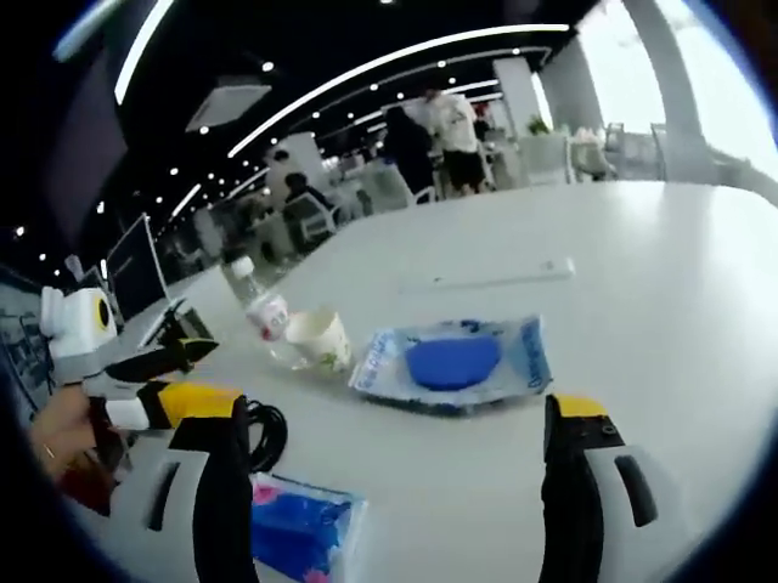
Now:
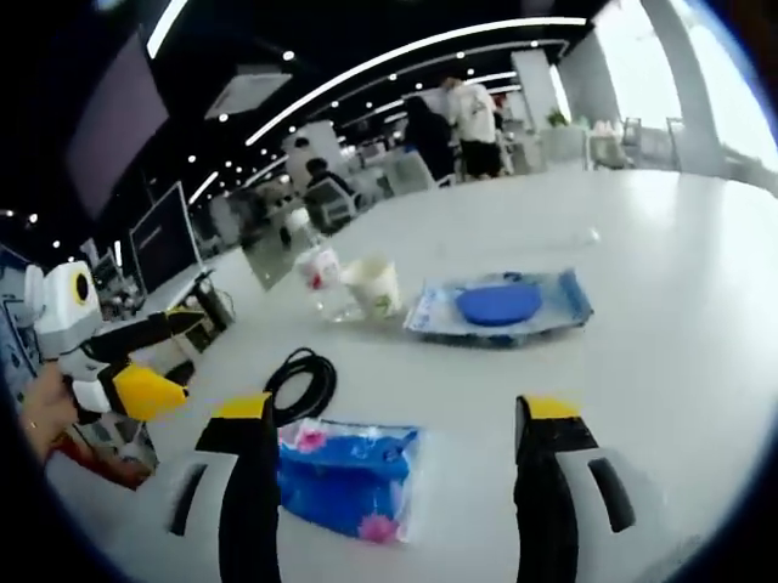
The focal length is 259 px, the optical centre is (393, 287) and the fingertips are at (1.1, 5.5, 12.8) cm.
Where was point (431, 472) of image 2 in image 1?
[366, 540]
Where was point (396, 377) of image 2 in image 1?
[340, 439]
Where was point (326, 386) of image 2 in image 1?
[276, 440]
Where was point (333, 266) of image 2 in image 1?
[281, 316]
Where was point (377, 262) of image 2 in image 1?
[321, 317]
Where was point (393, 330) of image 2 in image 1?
[339, 387]
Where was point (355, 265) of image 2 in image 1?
[299, 319]
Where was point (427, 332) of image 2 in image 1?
[371, 393]
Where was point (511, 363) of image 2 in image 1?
[459, 433]
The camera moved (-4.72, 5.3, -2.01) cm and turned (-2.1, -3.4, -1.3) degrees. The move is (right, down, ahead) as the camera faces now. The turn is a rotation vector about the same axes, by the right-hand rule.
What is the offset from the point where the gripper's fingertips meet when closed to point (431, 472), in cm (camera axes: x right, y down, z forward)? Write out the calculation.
Same point in image 1: (366, 540)
Lens distortion: too large to triangulate
Depth ≈ 15.7 cm
Right of the camera ≈ 2.8 cm
Down from the camera ≈ 14.0 cm
Offset = (right, down, depth) - fingertips = (2.8, 14.0, 15.7) - (1.1, 5.5, 12.8) = (1.7, 8.5, 2.9) cm
Between the fingers? no
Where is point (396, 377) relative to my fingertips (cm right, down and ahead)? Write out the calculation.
Same point in image 1: (340, 439)
Lens distortion: too large to triangulate
Depth ≈ 25.7 cm
Right of the camera ≈ 0.3 cm
Down from the camera ≈ 9.4 cm
Offset = (right, down, depth) - fingertips = (0.3, 9.4, 25.7) - (1.1, 5.5, 12.8) = (-0.8, 3.9, 12.9) cm
Between the fingers? no
